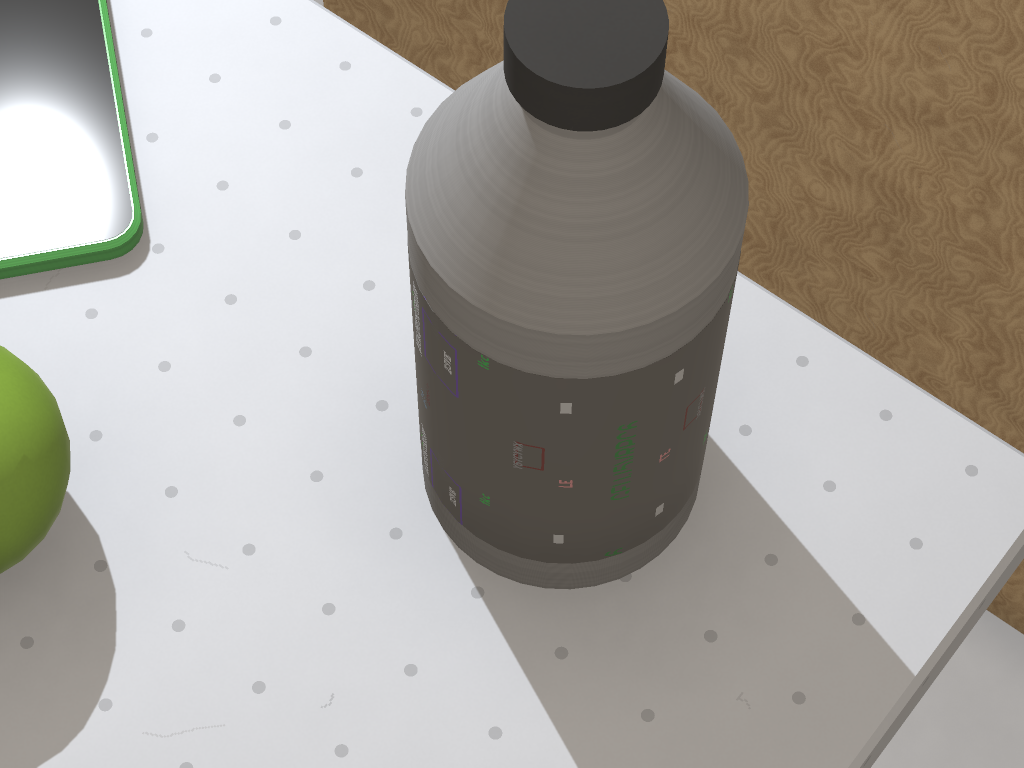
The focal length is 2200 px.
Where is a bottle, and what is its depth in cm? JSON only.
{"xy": [571, 294], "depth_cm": 42.4}
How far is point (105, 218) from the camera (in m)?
0.575
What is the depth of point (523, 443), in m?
0.470
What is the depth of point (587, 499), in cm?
49.1
